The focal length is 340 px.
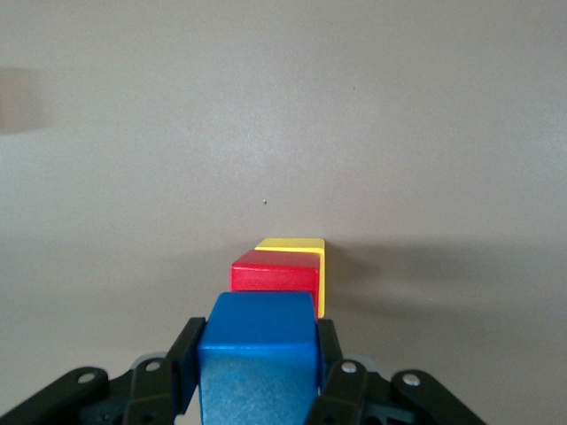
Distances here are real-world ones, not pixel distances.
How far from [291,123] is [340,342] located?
184 mm

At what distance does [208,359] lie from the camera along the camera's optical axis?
12.9cm

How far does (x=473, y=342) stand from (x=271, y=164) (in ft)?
0.711

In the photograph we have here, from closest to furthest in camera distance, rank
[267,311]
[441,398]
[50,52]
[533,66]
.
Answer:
[441,398] → [267,311] → [533,66] → [50,52]

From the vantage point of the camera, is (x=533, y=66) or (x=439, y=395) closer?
(x=439, y=395)

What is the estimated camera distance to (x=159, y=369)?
114 millimetres

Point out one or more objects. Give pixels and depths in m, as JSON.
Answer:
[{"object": "blue block", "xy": [259, 354], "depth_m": 0.129}, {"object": "yellow cube", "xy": [301, 245], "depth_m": 0.249}, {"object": "red block", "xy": [275, 270], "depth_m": 0.184}]

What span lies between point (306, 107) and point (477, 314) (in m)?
0.214

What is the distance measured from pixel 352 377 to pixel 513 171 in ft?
0.759

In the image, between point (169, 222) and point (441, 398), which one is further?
point (169, 222)

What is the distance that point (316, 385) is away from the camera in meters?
0.131

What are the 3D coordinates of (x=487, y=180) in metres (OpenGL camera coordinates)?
(0.156, 0.026, -0.263)

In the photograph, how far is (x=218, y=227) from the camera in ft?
0.942

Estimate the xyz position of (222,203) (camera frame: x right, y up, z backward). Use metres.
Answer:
(-0.052, 0.009, -0.285)

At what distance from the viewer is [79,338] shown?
1.010ft

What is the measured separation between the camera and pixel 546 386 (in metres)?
0.270

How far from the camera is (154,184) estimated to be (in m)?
0.290

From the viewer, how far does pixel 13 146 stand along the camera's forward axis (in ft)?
0.989
